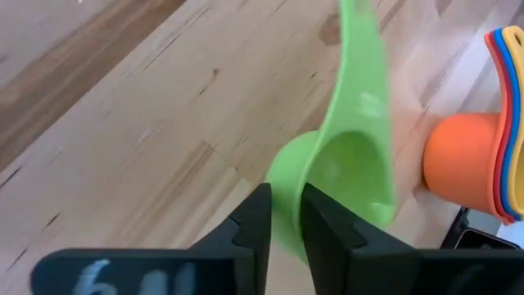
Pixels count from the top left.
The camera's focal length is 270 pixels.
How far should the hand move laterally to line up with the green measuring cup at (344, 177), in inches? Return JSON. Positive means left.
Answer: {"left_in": -1.3}
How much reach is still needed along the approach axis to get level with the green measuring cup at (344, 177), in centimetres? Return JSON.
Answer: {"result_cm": 3.2}
